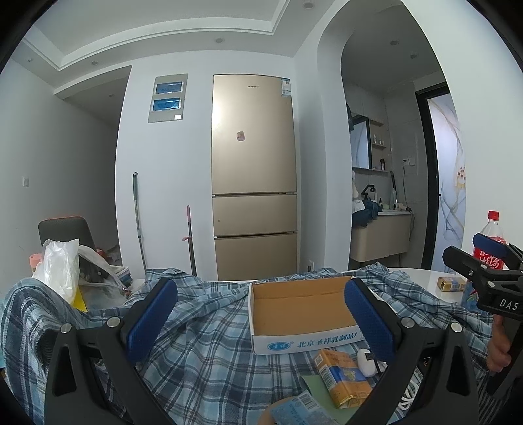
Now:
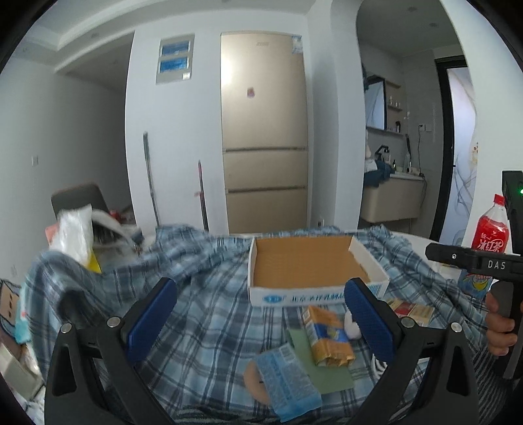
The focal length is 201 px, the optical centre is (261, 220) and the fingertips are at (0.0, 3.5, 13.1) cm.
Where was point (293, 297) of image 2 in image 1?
[300, 343]
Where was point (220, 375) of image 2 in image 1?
out of view
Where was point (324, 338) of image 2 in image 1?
[342, 381]
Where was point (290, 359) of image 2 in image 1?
[312, 407]
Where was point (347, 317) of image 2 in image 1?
[360, 357]
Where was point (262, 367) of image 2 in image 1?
[281, 418]
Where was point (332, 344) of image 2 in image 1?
[352, 385]
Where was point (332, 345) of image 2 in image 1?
[352, 386]
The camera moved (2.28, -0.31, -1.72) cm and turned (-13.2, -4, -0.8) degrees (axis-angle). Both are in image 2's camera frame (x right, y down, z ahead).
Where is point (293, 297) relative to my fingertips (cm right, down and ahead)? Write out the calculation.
In image 1: (300, 343)
Lens distortion: too large to triangulate
Estimated depth: about 28.8 cm
Right of the camera: about 4.8 cm
Down from the camera: about 11.8 cm
Offset = (right, down, depth) - fingertips = (4.8, 11.8, 28.8) - (0.0, 3.5, 13.1) = (4.8, 8.3, 15.7) cm
Between the fingers? no
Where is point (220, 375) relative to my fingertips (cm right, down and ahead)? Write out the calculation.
In image 1: out of view, so can't triangulate
Estimated depth: about 18.1 cm
Right of the camera: about -4.8 cm
Down from the camera: about 18.2 cm
Offset = (right, down, depth) - fingertips = (-4.8, 18.2, 18.1) - (0.0, 3.5, 13.1) = (-4.8, 14.7, 5.0) cm
Between the fingers? no
